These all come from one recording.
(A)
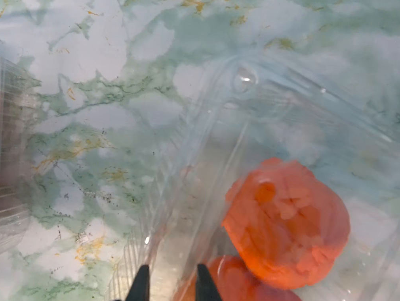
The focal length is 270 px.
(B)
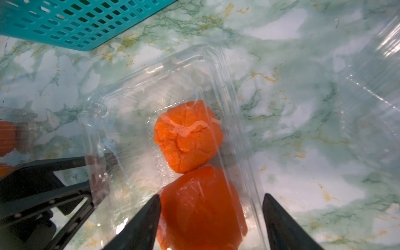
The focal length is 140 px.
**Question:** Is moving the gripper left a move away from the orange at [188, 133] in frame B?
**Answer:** No.

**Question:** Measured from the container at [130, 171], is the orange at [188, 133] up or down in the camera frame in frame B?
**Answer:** up

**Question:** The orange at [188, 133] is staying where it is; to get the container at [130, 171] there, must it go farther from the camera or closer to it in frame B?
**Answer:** closer

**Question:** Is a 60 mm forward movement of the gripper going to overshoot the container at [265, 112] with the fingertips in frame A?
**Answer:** No.

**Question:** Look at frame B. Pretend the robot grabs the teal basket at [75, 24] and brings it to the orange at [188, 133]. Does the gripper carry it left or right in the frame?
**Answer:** right

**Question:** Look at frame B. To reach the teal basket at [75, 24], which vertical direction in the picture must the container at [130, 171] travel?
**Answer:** up

